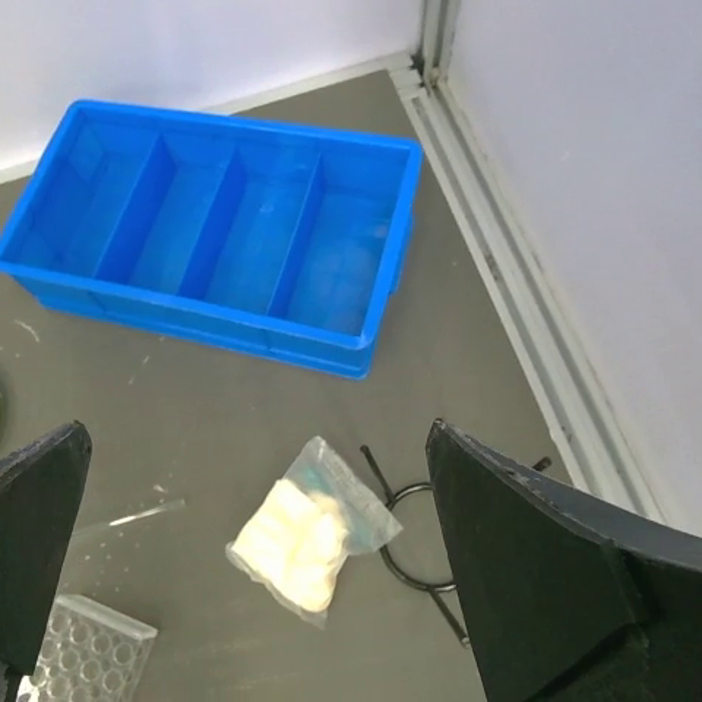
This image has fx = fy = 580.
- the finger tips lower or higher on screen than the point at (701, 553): higher
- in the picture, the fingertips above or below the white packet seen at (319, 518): above
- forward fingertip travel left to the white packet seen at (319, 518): 4.0 inches
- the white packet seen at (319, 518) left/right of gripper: right
